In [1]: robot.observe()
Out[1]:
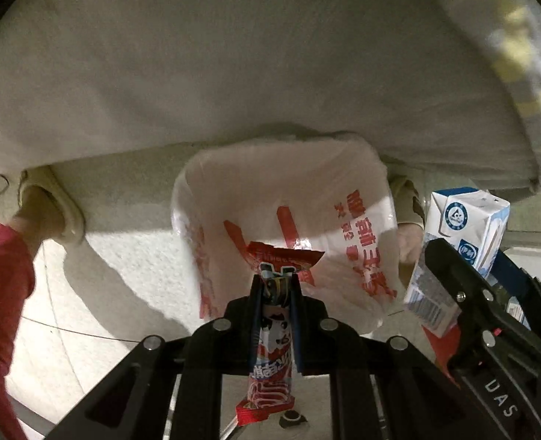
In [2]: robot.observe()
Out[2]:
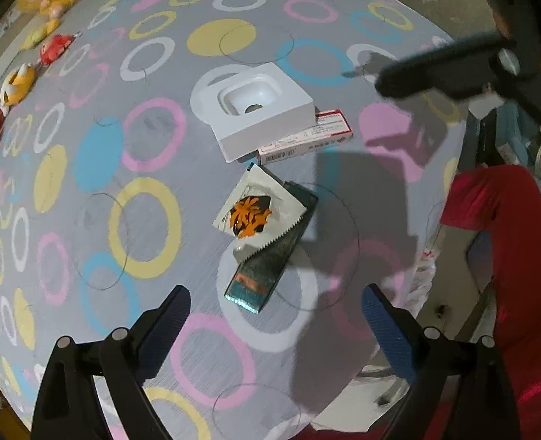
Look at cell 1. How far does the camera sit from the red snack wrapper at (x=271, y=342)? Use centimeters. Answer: The red snack wrapper at (x=271, y=342) lies at roughly 10.2 centimeters from the camera.
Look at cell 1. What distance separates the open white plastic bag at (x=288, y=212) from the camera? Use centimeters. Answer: Looking through the camera, the open white plastic bag at (x=288, y=212) is about 39.4 centimeters away.
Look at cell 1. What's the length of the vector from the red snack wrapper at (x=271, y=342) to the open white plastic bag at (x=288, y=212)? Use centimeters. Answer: The distance of the red snack wrapper at (x=271, y=342) from the open white plastic bag at (x=288, y=212) is about 30.3 centimeters.
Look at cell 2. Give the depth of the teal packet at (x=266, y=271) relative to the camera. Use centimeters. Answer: The camera depth at the teal packet at (x=266, y=271) is 19.5 centimeters.
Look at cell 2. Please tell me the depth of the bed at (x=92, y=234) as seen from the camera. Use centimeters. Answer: The distance between the lens and the bed at (x=92, y=234) is 21.7 centimeters.
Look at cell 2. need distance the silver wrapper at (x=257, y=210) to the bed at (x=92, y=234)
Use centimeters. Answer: The bed at (x=92, y=234) lies at a distance from the silver wrapper at (x=257, y=210) of about 21.2 centimeters.
